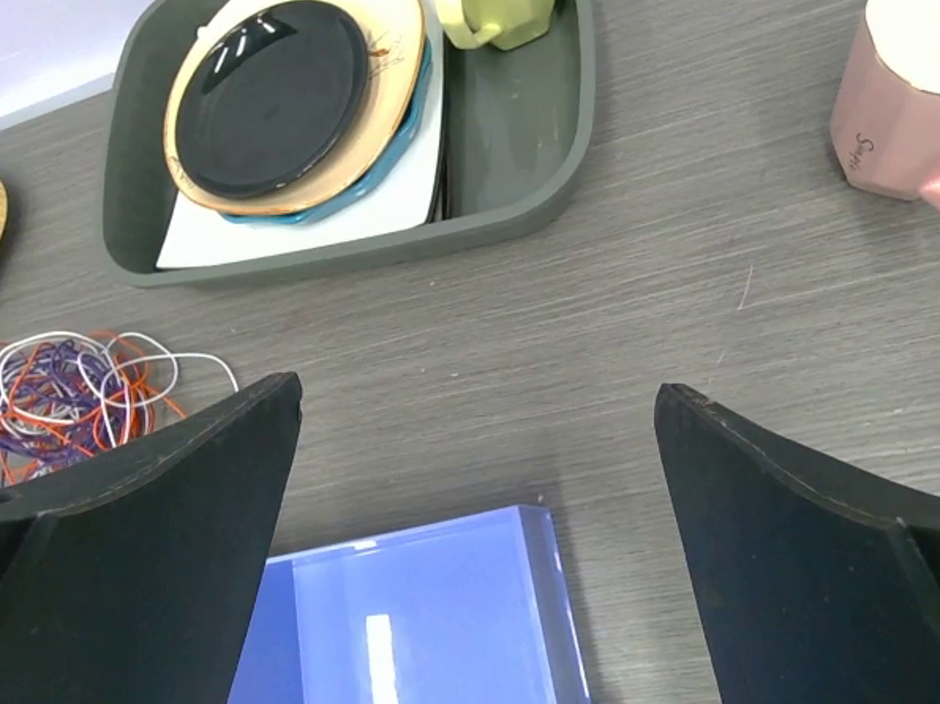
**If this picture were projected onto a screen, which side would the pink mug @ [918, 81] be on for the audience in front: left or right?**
right

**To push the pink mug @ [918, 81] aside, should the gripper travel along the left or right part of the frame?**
right

